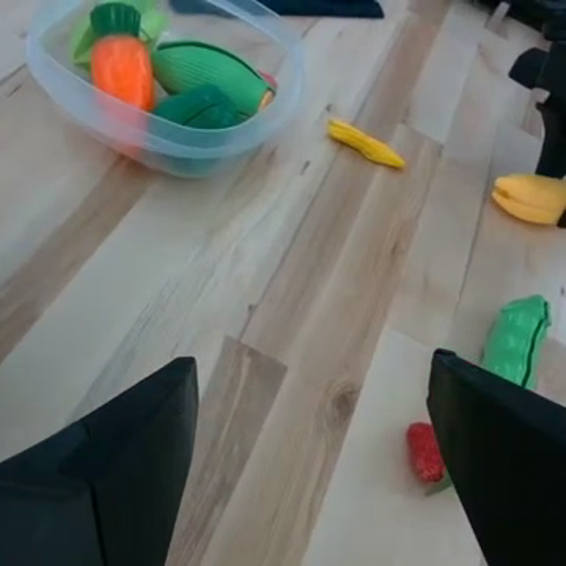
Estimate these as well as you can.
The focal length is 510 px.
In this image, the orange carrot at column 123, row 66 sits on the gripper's left.
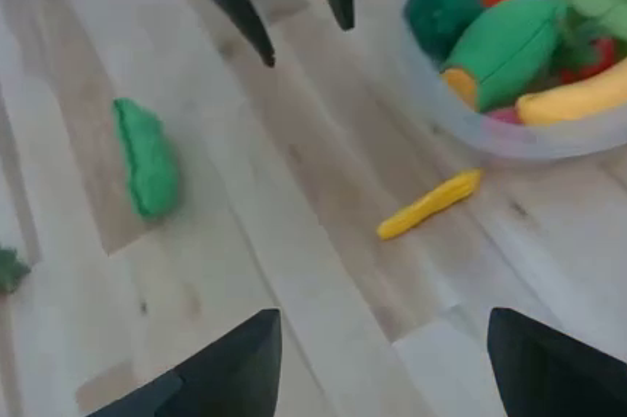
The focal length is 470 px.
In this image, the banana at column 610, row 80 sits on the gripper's right.
